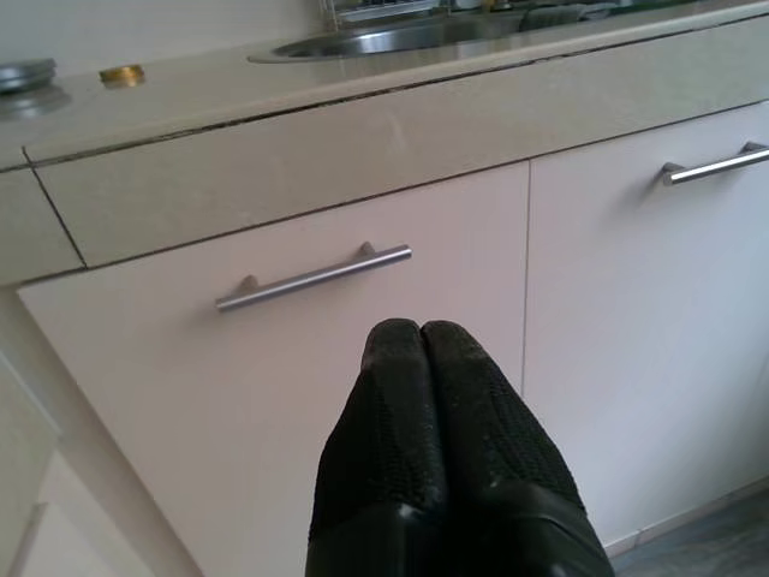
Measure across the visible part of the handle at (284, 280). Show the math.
Real size ≈ 14.0 cm
Edges: (218, 299), (406, 245)
Apparent size = √((406 − 218)² + (299 − 245)²) = 196 px
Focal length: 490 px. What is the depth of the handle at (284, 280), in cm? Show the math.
Depth = focal length × real size ÷ apparent size = 490 × 14.0 ÷ 196 = 35.0 cm
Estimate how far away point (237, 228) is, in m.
0.337
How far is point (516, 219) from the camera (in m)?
0.418
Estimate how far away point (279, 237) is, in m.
0.352
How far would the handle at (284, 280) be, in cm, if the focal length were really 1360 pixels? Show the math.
Depth = focal length × real size ÷ apparent size = 1360 × 14.0 ÷ 196 = 97.1 cm
